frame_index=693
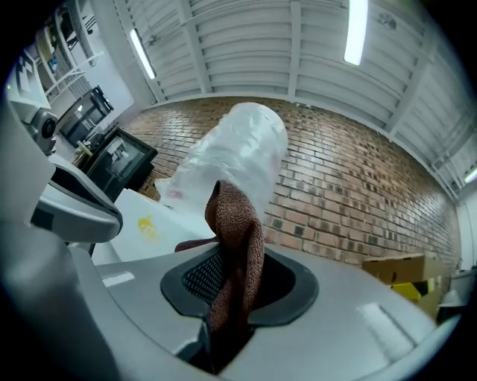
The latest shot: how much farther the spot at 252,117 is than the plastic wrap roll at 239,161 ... 6.0 cm.
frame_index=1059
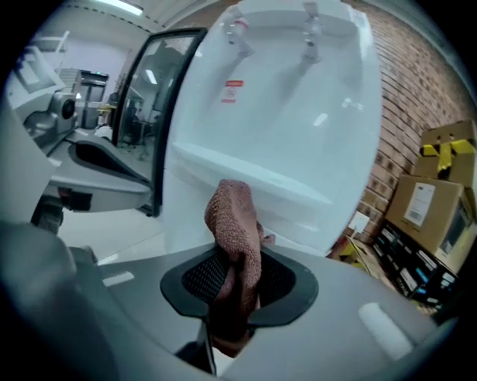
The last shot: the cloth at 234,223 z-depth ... 7.4 cm.
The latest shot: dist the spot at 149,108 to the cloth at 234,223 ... 67.2 cm.
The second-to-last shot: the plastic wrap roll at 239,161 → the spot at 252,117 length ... 16.1 cm.
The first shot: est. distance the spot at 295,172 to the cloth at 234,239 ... 65.1 cm.
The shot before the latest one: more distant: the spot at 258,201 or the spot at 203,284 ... The spot at 258,201.
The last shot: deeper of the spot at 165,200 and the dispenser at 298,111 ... The spot at 165,200.
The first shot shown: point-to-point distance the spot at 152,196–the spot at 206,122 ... 86.7 cm.
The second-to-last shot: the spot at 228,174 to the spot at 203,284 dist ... 17.5 cm.
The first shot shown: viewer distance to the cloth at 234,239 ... 8.5 cm.
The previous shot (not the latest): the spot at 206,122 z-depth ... 104.1 cm.
